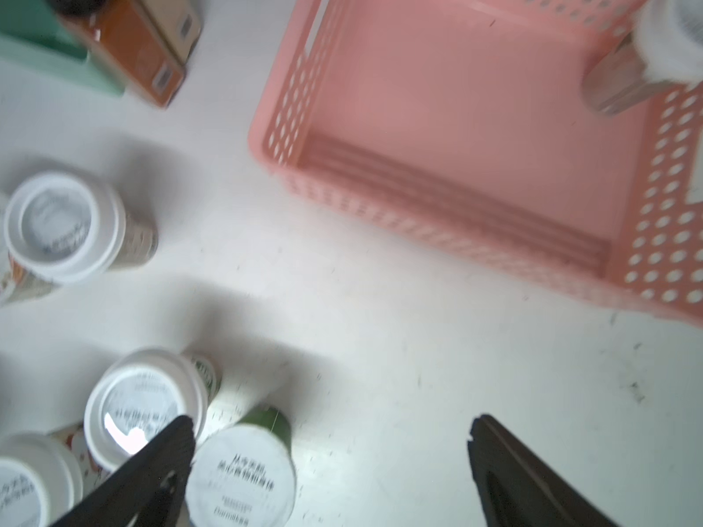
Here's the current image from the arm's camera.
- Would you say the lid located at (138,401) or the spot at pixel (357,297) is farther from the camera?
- The spot at pixel (357,297)
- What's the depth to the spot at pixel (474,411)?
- Around 0.274 meters
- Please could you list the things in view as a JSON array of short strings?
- ["pink basket", "white-topped containers", "orange-brown box", "tan box", "green item", "dark gripper fingers", "pale tabletop"]
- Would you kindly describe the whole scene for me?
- A pale tabletop is seen from above, with a pink perforated basket at the upper right that has a white-capped container in it. Several white-topped containers stand along the left and lower left, and an orange-brown box and a green item sit in the top left corner. Two dark gripper fingers reach in from the bottom edge.
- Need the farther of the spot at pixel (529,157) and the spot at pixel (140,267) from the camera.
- The spot at pixel (529,157)
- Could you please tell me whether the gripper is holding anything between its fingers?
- No, nothing is held.
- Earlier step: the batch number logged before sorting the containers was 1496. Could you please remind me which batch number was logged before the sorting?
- The batch number logged was 1496.
